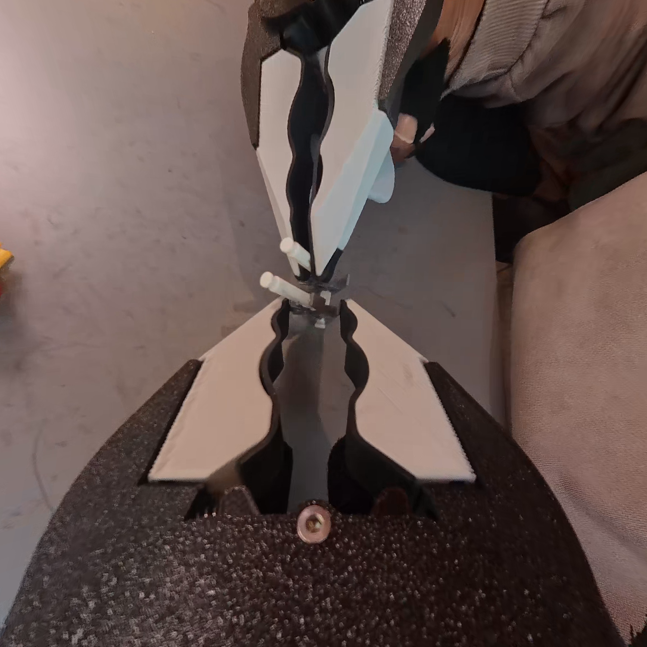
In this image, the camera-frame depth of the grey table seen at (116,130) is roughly 156mm.
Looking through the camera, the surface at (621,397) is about 160mm away.
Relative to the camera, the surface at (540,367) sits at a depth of 192mm.
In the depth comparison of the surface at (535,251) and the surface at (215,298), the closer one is the surface at (215,298).
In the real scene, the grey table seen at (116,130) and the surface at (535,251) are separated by 289mm, point to point.
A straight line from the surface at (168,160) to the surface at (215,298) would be 81mm long.
